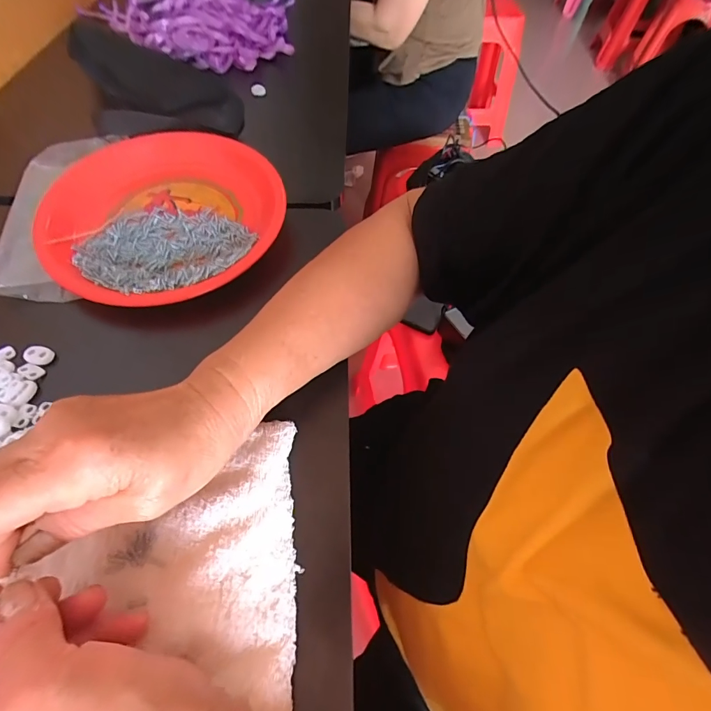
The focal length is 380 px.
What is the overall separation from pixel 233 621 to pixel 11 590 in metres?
0.103

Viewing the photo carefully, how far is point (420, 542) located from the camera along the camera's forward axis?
452 millimetres

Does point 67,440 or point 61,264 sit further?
point 61,264

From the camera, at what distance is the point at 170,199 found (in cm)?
40.5

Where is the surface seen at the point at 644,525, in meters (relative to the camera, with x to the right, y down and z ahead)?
(0.117, 0.069, 0.156)

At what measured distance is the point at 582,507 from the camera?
17.2cm

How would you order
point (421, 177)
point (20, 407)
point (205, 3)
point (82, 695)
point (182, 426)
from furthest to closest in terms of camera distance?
point (421, 177) → point (205, 3) → point (20, 407) → point (182, 426) → point (82, 695)

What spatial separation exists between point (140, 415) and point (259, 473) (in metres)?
0.085

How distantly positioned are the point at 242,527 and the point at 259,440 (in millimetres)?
55

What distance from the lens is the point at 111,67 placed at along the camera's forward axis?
0.446m

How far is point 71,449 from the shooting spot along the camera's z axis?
0.521ft

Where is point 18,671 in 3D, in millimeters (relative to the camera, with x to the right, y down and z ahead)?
(-121, 114, 138)

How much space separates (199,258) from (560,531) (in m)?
0.355

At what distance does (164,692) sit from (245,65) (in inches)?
28.35

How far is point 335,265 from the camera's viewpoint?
0.978 ft

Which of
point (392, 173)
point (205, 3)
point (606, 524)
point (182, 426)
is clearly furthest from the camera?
point (392, 173)

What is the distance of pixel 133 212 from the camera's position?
38.8 centimetres

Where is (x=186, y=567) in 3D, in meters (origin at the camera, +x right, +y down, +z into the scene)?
(-0.098, 0.122, 0.221)

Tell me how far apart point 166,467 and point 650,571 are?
0.208 metres

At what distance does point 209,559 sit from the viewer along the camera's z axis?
0.220 meters

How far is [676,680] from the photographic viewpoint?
13.4 cm

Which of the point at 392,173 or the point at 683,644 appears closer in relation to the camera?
the point at 683,644

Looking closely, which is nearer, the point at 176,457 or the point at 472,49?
the point at 176,457
